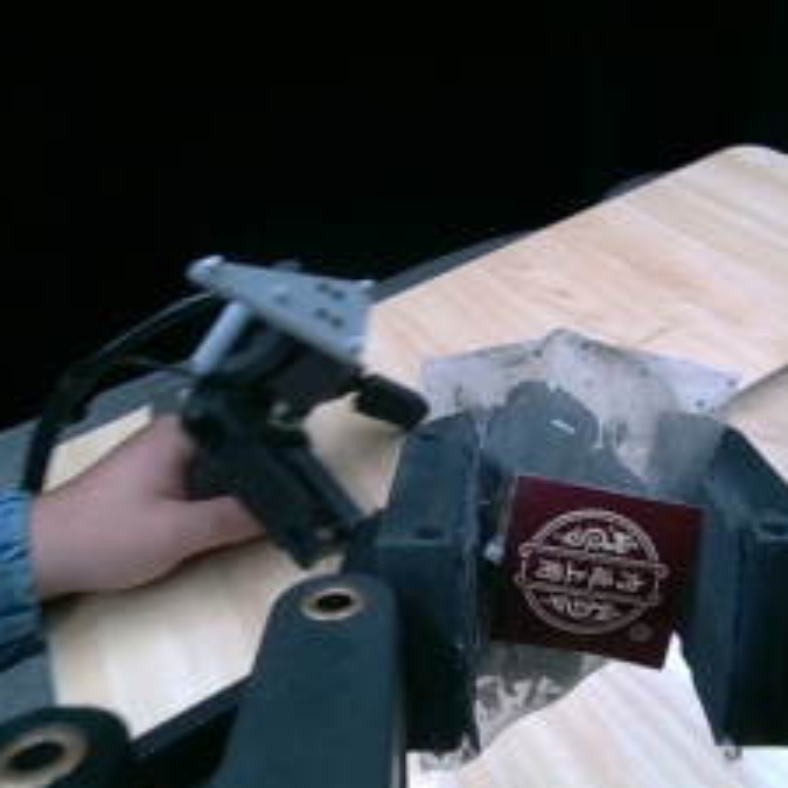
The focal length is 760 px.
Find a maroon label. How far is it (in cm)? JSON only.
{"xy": [600, 548], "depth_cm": 8.7}
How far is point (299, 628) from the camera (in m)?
0.065
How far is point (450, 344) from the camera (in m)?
0.490
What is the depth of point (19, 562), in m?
0.336
